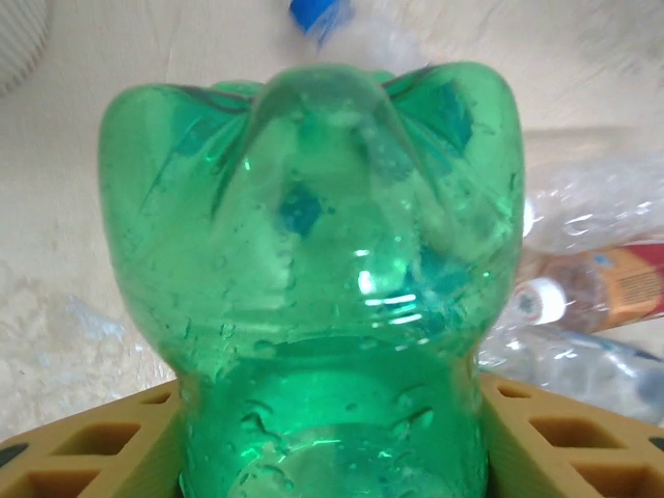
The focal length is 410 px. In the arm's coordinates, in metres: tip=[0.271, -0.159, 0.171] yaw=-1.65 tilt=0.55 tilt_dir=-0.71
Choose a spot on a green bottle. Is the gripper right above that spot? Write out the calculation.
Green bottle: at (314, 223)
Going straight down, the gripper lands at: (331, 393)
Offset right in the image ≈ -0.013 m
Offset up in the image ≈ 0.038 m
Image right, in the arm's axes = (cos(yaw), sin(yaw)) = (cos(-1.65), sin(-1.65)) = (-0.079, -0.997)
Image up, in the arm's axes = (-sin(yaw), cos(yaw)) = (0.997, -0.079)
Move = offset right * image right + offset up * image up = -0.013 * (-0.079, -0.997) + 0.038 * (0.997, -0.079) = (0.039, 0.010) m
New position = tip + move = (0.271, -0.159) + (0.039, 0.010) = (0.310, -0.149) m
Length of the move = sqrt(0.039^2 + 0.010^2) = 0.040 m
Lined up (within 0.02 m)? 0.040 >= 0.02, so no
